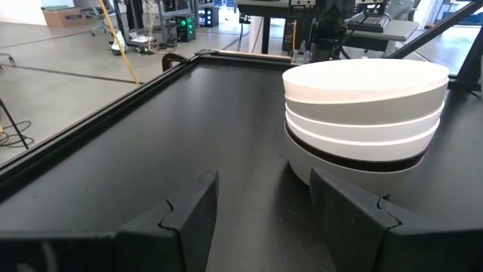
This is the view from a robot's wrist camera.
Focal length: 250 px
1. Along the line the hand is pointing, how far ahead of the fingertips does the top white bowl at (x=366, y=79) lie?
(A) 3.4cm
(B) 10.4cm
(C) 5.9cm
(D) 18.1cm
D
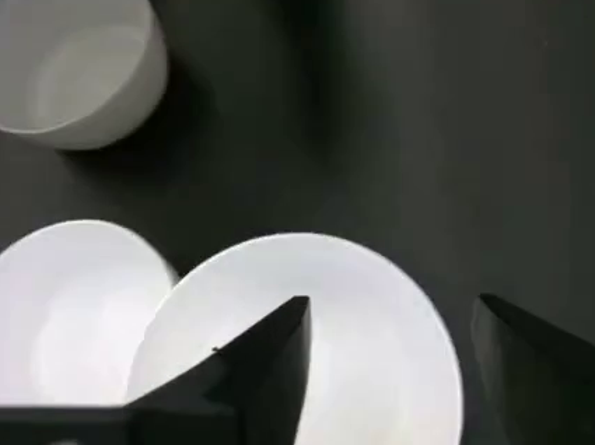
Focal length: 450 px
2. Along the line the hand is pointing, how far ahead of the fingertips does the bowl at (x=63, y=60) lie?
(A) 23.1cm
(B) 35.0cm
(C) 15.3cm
B
